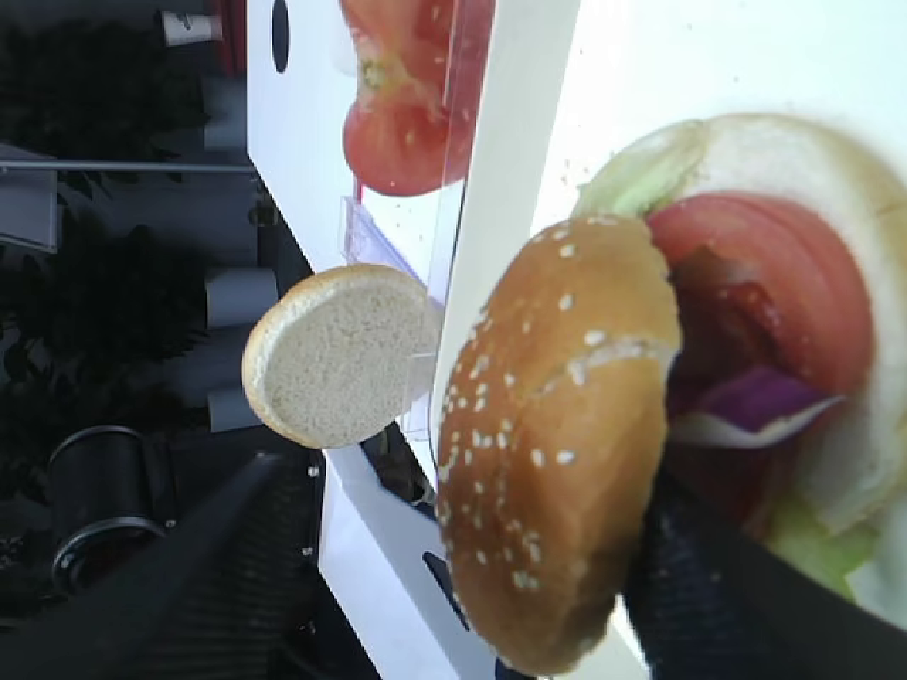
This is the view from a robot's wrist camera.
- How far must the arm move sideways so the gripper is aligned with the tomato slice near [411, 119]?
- Best guess: 15 mm to the left.
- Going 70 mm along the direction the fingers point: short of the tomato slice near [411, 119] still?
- yes
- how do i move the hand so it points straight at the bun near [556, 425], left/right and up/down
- Just 15 mm to the right and 21 mm up.
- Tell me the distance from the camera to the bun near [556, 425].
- I'd say 104 mm.
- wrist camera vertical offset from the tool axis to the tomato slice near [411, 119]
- That's 50 mm up, gripper frame.
